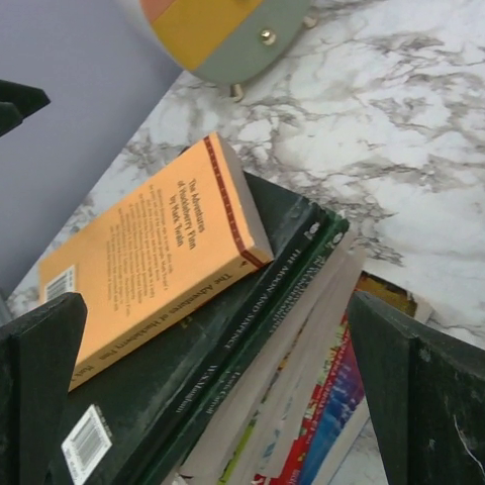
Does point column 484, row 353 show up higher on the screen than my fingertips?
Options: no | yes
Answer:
no
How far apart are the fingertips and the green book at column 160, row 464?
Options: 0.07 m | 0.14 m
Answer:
0.14 m
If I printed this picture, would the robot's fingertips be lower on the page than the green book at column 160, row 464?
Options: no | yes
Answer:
no
